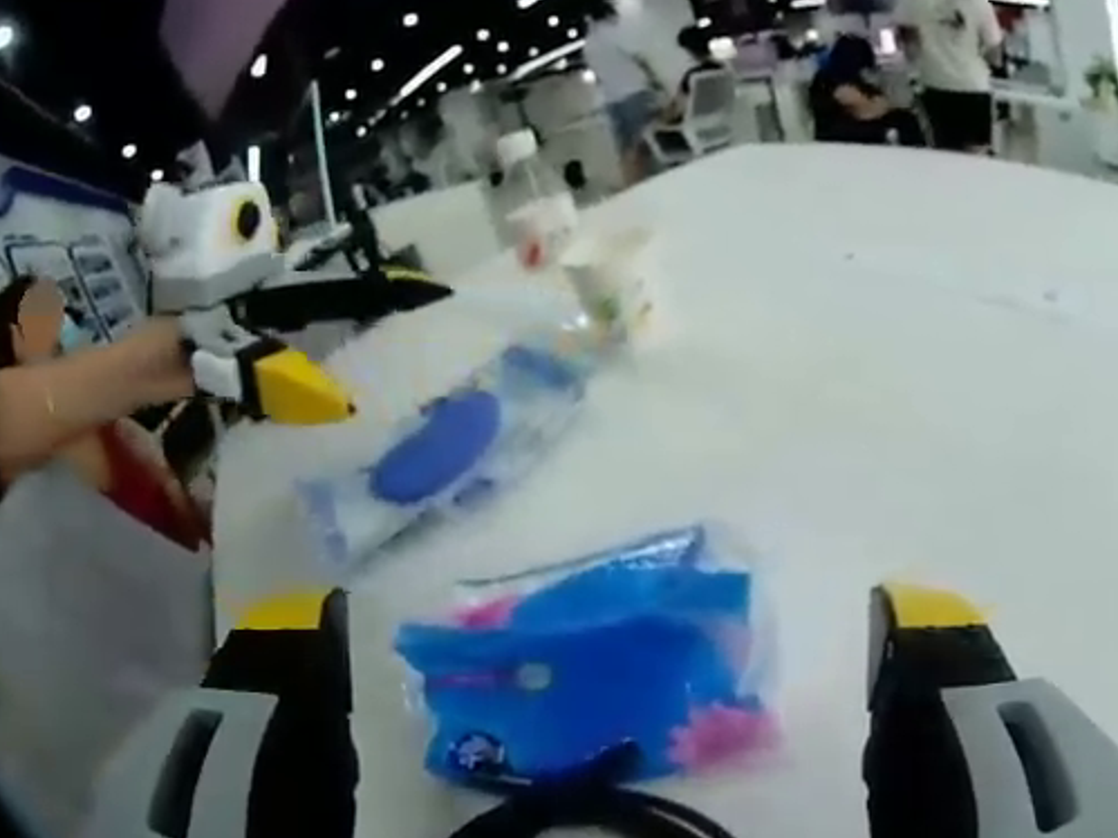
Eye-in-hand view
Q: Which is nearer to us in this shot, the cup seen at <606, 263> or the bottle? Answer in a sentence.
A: Of the bottle and the cup seen at <606, 263>, the one nearer the lens is the cup.
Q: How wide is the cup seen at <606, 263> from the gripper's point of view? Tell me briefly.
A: For the cup seen at <606, 263>, the width is 5.5 centimeters.
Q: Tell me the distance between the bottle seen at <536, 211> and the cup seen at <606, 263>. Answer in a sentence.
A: The distance separating the bottle seen at <536, 211> and the cup seen at <606, 263> is roughly 9.0 centimeters.
